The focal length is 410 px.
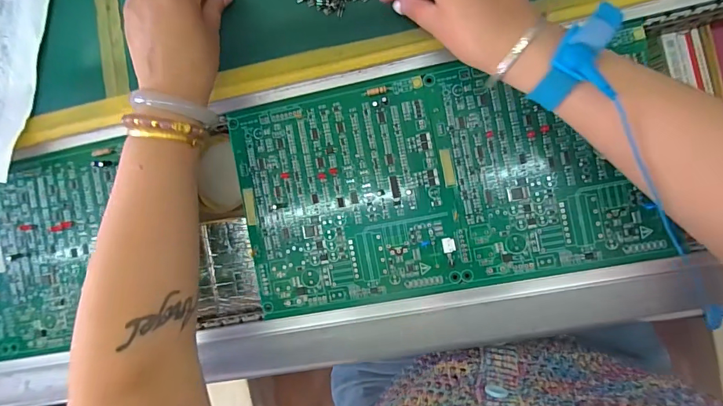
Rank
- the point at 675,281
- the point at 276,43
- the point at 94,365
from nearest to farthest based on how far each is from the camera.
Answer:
the point at 94,365 → the point at 675,281 → the point at 276,43

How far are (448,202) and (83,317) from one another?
27.9 centimetres

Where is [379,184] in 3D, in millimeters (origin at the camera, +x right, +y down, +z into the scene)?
(16, -16, 352)

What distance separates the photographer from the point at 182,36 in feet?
0.955

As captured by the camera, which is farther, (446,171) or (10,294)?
(10,294)

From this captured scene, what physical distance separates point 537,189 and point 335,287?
19.3cm

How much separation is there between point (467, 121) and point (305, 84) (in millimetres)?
145

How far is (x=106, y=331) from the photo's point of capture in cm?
27.4

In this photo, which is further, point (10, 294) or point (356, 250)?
point (10, 294)

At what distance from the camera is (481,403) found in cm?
29.4

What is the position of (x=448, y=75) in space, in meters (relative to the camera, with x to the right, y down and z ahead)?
(0.074, -0.109, 0.340)

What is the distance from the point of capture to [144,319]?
0.935ft

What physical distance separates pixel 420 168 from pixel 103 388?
27.0cm

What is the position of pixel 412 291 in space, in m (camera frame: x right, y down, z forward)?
(0.045, 0.077, 0.354)

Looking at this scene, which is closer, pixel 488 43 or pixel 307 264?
pixel 488 43

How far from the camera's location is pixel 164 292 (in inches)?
11.70

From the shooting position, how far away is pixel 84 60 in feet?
1.238

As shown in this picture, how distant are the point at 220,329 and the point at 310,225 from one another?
0.419ft

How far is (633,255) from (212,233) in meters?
0.421

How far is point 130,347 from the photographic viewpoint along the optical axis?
27.7 cm

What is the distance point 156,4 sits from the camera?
0.922ft

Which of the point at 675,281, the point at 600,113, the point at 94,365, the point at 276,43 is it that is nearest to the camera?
the point at 600,113

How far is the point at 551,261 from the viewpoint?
332 mm
